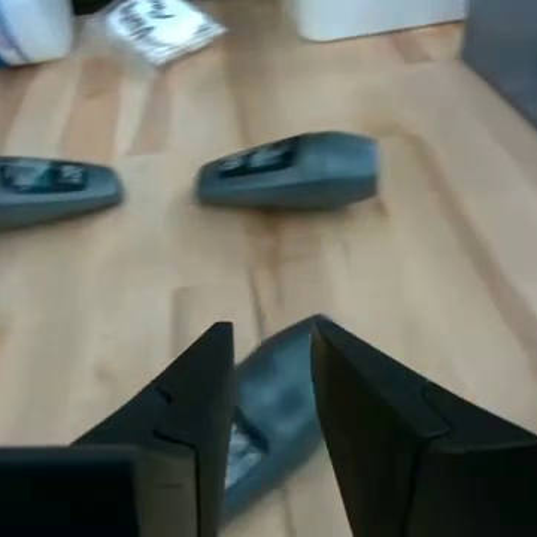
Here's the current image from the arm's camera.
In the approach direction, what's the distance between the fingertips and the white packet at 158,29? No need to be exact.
37 centimetres
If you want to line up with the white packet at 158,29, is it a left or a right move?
left
